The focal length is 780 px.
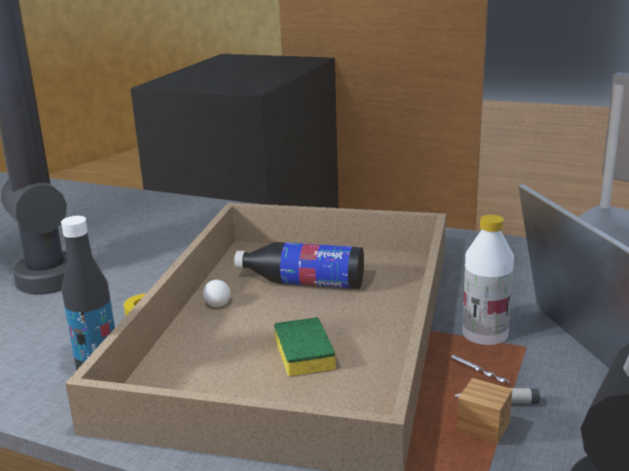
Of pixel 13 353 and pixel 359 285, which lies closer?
pixel 13 353

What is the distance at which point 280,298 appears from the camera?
124.3 cm

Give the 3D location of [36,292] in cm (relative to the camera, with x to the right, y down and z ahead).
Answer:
(-46.6, 9.5, 128.5)

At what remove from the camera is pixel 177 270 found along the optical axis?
1193mm

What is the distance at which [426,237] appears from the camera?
1370mm

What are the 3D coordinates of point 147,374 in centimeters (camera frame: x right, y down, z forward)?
(-22.8, 19.0, 105.4)

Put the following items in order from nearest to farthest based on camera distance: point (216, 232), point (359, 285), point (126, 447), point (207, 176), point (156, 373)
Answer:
point (126, 447), point (156, 373), point (359, 285), point (216, 232), point (207, 176)

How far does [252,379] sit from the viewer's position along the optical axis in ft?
3.394

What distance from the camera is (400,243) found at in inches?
54.54

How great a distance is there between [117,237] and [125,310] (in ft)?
1.113

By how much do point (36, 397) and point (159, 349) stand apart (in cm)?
18.1

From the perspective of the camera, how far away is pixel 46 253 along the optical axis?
1287 mm

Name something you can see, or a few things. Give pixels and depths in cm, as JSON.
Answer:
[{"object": "bottle", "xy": [306, 264], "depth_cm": 124.3}, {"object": "sponge", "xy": [304, 347], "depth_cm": 105.4}]

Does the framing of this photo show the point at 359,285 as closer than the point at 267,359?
No

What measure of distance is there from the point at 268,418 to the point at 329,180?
1.786 metres

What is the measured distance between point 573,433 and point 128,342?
22.54 inches

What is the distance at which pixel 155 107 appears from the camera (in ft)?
7.274

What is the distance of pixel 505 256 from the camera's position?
3.477 ft
